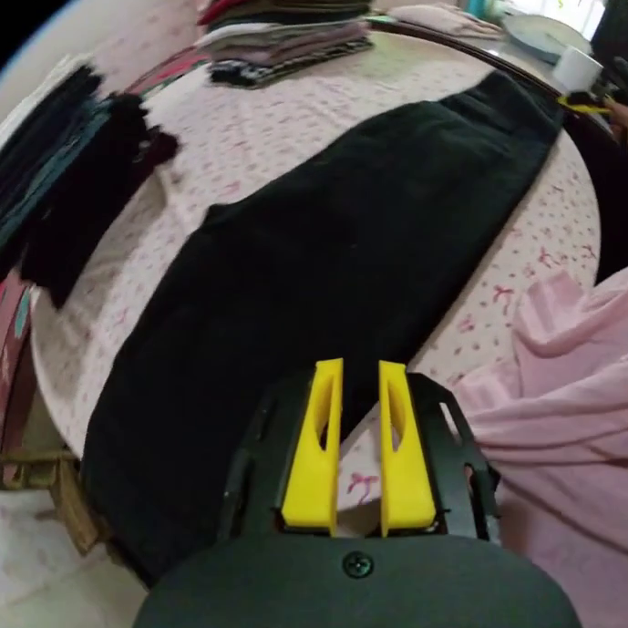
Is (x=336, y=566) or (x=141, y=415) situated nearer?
(x=336, y=566)

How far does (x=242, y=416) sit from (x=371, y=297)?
197 mm

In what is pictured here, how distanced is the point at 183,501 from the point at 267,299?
10.73 inches

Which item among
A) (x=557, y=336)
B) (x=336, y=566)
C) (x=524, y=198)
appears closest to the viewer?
(x=336, y=566)

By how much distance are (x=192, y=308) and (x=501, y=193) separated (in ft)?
1.535

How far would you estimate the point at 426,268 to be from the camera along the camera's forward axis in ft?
0.954

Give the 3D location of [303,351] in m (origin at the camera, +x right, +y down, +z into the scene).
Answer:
(-0.012, 0.040, 0.281)

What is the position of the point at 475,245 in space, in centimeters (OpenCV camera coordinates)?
(20.5, -9.9, 29.3)

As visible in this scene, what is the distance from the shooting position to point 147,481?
25.6 cm

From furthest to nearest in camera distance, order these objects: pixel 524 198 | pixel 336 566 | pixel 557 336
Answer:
pixel 524 198 → pixel 557 336 → pixel 336 566

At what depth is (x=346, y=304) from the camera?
29.0 cm

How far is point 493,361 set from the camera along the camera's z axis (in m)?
0.257

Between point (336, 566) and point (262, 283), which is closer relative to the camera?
point (336, 566)

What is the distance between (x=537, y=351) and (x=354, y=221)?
28.8 cm

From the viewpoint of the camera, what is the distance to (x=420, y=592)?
1.08 inches

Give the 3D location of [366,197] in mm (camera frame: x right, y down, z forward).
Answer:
(66, -162, 336)

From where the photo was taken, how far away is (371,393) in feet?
0.863

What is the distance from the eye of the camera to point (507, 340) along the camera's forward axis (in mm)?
261

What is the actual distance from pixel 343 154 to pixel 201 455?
1.504ft

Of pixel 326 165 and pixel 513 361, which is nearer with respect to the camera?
pixel 513 361

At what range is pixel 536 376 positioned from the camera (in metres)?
0.231

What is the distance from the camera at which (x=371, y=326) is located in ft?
0.913
